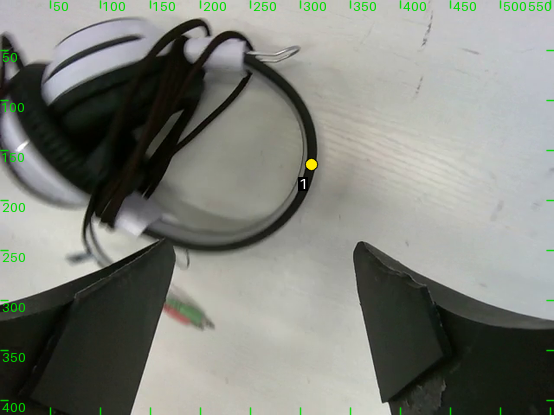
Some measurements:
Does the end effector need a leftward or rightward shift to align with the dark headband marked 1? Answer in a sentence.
I'm going with right.
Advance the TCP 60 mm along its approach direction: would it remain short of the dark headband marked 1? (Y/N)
Y
